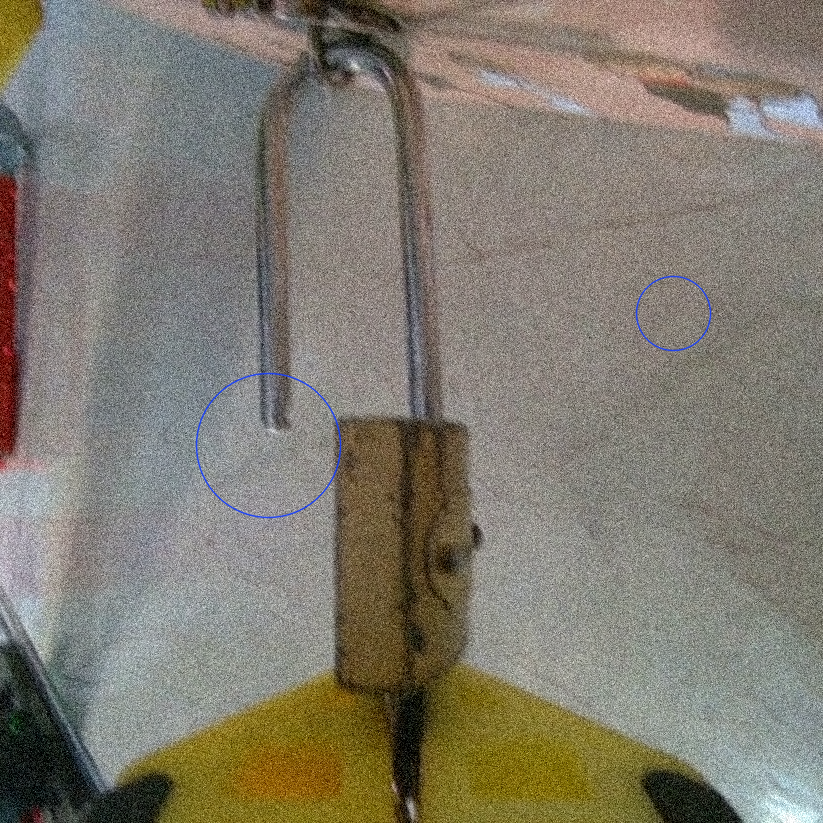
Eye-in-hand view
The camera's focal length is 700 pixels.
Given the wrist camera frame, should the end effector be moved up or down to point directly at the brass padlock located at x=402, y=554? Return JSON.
{"value": "up"}
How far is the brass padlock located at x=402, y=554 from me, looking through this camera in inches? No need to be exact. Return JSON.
{"value_in": 3}
